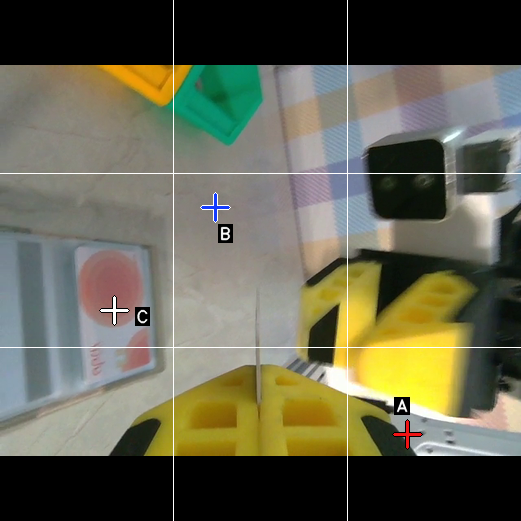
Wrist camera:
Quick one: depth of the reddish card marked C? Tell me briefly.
Roughly 22.0cm from the viewpoint.
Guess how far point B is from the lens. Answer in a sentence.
I'd estimate 39.1cm.
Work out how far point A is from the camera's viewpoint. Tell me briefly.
Somewhere near 37.0cm.
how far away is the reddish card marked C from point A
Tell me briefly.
Roughly 35.6cm.
